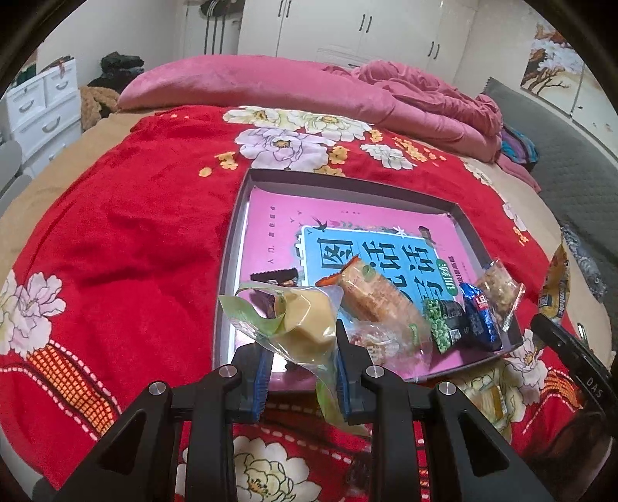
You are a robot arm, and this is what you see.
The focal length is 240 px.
Q1. Let me know the depth of the spot at pixel [440, 207]. Answer in inches.
A1. 11.9in

Q2. Say whether the spot at pixel [148, 361] sits closer to the lens than the spot at pixel [107, 200] does. Return a boolean.
A2. true

Q3. The spot at pixel [346, 411] closer than the spot at pixel [281, 447]? Return a boolean.
A3. true

Q4. depth of the spot at pixel [338, 294]
Answer in inches.
A4. 4.6in

Q5. I'd like the distance from the camera to the spot at pixel [291, 458]. Answer in inches.
A5. 4.7in

Q6. What's the 3D distance the spot at pixel [148, 361] to the spot at pixel [440, 207]? Answer in inches.
A6. 15.2in

